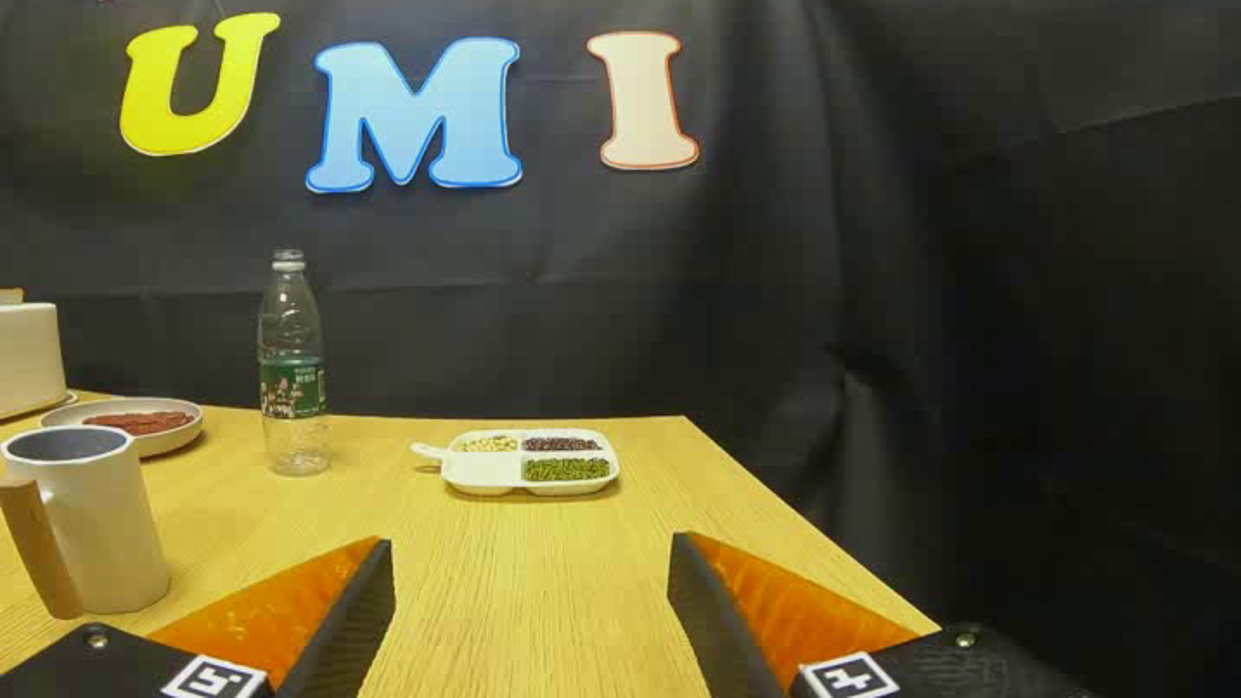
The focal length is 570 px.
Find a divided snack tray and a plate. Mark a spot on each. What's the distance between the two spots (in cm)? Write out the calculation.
Divided snack tray: at (476, 470), depth ≈ 46.7 cm
Plate: at (153, 444), depth ≈ 46.9 cm
Difference in the image plane ≈ 34.4 cm
Depth difference = 46.9 − 46.7 = 0.2 cm
Distance = √(difference in the image plane² + depth difference²) = √(34.4² + 0.2²) = 34.4 cm
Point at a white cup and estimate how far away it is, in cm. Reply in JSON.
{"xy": [83, 478], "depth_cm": 19.4}
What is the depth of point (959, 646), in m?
0.063
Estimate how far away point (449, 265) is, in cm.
86.1
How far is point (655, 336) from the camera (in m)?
0.868
